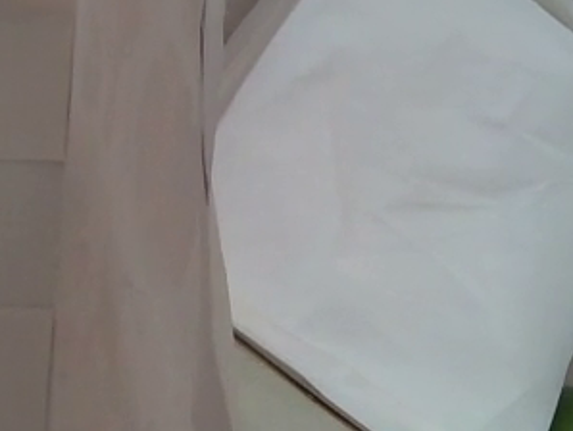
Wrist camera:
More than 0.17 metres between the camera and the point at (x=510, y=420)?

yes

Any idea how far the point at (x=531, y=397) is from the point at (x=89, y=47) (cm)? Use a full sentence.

The distance separating the point at (x=531, y=397) and the point at (x=89, y=47) is roughly 26 centimetres.

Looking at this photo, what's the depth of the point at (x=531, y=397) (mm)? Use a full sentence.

From the viewpoint of this photo, the point at (x=531, y=397) is 345 millimetres away.

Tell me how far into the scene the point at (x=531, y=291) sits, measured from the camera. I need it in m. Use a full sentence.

The point at (x=531, y=291) lies at roughly 0.35 metres from the camera.

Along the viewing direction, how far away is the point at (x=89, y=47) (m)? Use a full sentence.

The distance between the lens and the point at (x=89, y=47) is 0.34 metres.

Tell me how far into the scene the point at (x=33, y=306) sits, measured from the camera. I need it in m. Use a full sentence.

The point at (x=33, y=306) appears at a camera distance of 0.33 metres.

